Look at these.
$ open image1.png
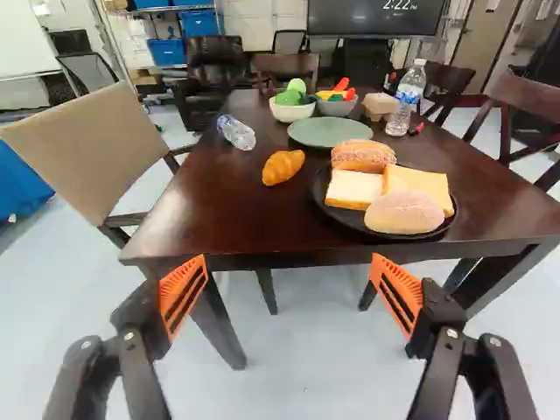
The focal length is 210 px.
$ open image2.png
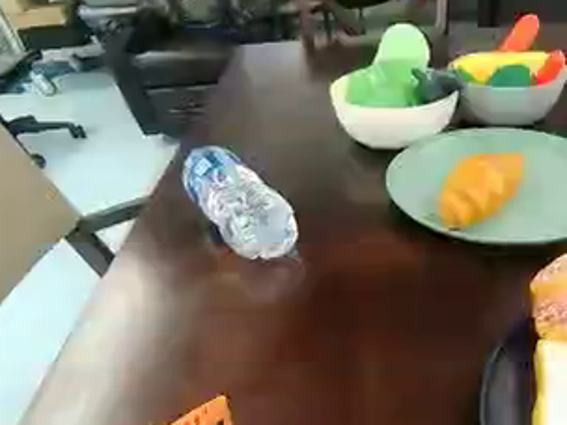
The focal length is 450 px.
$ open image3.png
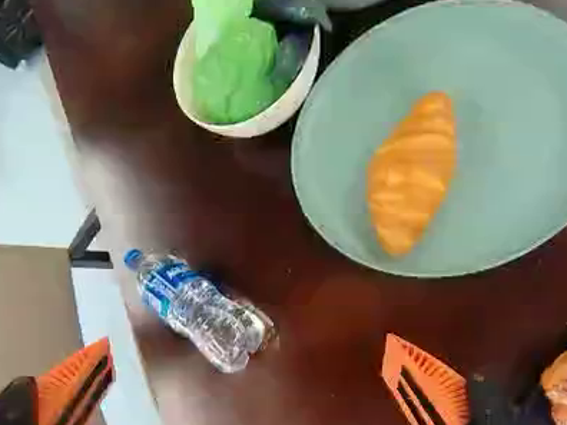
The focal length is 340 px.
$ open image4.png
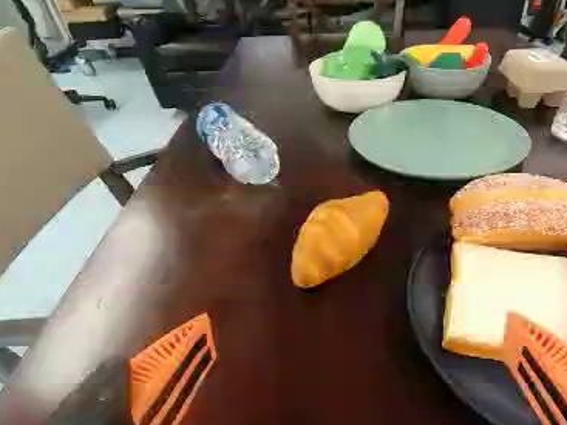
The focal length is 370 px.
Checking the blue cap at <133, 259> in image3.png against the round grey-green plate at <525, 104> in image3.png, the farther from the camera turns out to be the blue cap.
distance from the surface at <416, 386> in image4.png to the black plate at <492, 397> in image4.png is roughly 4.9 centimetres
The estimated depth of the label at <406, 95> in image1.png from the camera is 56.2 centimetres.
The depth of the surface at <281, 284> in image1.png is 103.1 centimetres.
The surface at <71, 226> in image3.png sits 156.8 centimetres from the camera.
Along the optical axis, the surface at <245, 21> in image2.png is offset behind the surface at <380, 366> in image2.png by 238.7 centimetres.
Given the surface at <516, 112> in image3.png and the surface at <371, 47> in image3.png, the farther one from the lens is the surface at <371, 47> in image3.png.
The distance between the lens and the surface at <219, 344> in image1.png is 58.2 centimetres.
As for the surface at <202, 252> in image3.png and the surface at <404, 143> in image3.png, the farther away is the surface at <202, 252> in image3.png.
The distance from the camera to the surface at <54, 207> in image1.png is 152.3 centimetres.
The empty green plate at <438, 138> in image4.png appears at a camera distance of 51.2 centimetres.
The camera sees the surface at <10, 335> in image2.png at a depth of 158.2 centimetres.
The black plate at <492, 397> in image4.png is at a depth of 20.5 centimetres.
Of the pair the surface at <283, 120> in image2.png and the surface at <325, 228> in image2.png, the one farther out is the surface at <283, 120> in image2.png.
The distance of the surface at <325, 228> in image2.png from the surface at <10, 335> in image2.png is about 146.8 centimetres.
